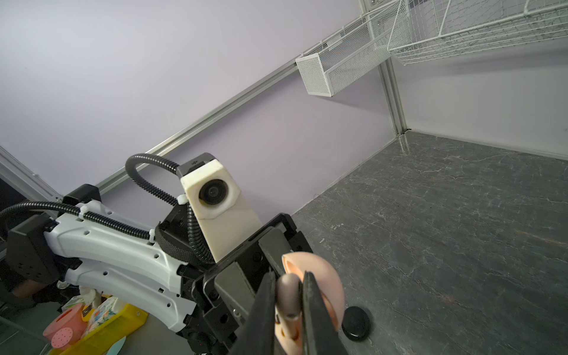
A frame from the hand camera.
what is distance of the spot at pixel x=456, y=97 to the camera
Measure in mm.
544 millimeters from the camera.
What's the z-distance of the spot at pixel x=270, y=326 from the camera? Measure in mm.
64 millimeters, roughly.
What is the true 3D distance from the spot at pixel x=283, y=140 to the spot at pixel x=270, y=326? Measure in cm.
Estimated: 60.4 centimeters.
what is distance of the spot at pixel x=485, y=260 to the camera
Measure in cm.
It's about 33.4 centimeters away.
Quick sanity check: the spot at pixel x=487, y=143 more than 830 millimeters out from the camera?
no
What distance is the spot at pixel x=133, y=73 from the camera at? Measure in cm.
50.0 centimeters or so.
